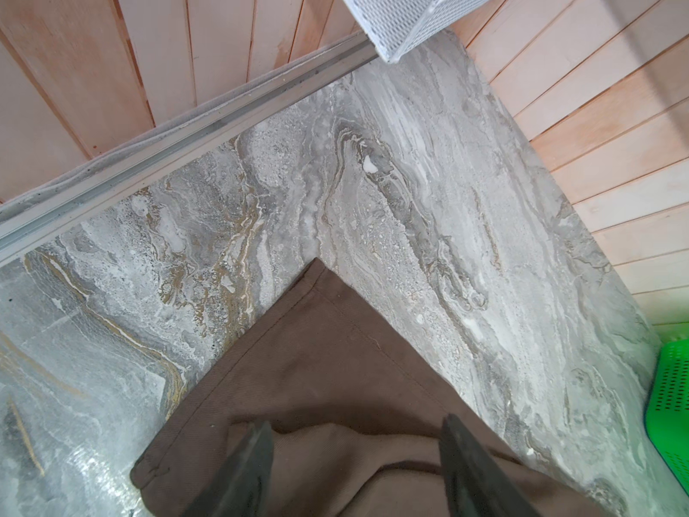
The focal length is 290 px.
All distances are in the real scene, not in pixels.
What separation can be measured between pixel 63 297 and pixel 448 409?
0.361 m

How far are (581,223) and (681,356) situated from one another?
0.867ft

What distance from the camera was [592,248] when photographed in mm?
493

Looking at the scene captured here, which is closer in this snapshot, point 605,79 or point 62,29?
point 62,29

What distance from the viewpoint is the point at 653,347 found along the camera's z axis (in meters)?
0.502

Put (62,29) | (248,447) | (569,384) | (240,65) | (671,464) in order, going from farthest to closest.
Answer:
1. (671,464)
2. (569,384)
3. (240,65)
4. (62,29)
5. (248,447)

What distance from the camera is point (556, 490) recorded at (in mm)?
337

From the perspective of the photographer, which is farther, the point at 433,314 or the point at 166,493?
the point at 433,314

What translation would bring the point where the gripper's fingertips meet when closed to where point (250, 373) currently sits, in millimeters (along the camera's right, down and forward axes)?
(-84, 40, 160)

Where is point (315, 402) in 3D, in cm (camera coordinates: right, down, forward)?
(-2.6, 12.5, 26.6)

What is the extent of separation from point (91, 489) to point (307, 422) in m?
0.152

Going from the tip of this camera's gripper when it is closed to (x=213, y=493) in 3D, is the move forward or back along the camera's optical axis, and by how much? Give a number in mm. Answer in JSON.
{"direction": "back", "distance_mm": 28}

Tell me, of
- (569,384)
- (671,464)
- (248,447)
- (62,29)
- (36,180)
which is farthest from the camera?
(671,464)

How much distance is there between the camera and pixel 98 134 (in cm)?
27.2

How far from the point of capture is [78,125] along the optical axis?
9.91 inches

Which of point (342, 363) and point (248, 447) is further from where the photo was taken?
point (342, 363)

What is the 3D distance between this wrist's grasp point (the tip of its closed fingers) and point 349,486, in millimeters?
203

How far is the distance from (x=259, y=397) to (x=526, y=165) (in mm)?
507

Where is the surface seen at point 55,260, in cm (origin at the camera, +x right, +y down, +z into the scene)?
(-21.3, 0.2, 22.3)

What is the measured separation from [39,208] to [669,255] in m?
0.825

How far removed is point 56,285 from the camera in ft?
0.721

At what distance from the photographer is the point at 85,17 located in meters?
0.198

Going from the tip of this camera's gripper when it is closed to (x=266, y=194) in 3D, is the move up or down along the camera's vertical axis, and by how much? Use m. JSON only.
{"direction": "up", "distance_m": 0.112}

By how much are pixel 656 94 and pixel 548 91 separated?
0.126 metres

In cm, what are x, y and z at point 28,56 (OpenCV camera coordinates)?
(-19.6, -11.8, 19.2)

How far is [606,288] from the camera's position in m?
0.484

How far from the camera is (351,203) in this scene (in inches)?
12.95
